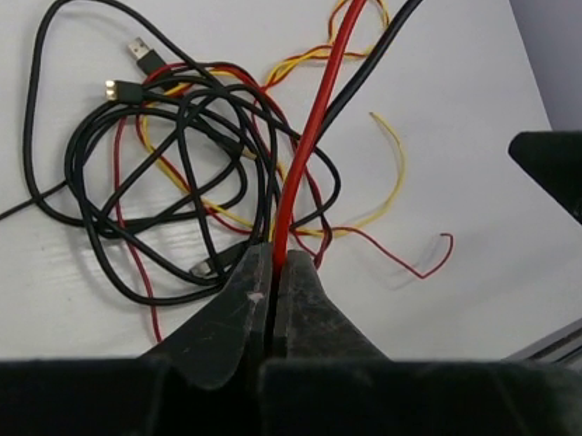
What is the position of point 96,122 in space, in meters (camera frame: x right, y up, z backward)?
(-0.128, 0.063, -0.359)

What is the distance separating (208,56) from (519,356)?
1.411 ft

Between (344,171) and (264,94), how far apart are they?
4.04 inches

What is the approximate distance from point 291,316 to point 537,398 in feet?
0.214

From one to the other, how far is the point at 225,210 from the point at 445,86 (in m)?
0.329

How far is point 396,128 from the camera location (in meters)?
0.541

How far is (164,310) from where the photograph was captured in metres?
0.369

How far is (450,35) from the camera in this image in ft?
2.071

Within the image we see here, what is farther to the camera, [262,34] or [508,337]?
[508,337]

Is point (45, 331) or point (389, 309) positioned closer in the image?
point (45, 331)

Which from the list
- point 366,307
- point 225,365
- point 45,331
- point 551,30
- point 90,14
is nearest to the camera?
point 225,365

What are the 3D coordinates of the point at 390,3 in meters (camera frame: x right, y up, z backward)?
(0.108, 0.232, -0.582)

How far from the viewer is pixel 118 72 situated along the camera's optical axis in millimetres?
389

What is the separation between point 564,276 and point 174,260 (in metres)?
0.489

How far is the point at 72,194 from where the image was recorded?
13.88 inches

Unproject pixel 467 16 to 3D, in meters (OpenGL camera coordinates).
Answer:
(0.219, 0.250, -0.664)

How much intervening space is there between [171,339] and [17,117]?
1.018 feet

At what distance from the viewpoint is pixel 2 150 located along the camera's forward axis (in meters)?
0.335

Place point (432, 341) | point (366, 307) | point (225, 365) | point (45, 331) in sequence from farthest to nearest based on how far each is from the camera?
point (432, 341) > point (366, 307) > point (45, 331) > point (225, 365)

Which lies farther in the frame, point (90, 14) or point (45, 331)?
point (90, 14)

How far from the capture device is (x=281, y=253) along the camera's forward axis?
0.447ft

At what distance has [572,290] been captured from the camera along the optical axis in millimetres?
653

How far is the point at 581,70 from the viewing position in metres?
0.722
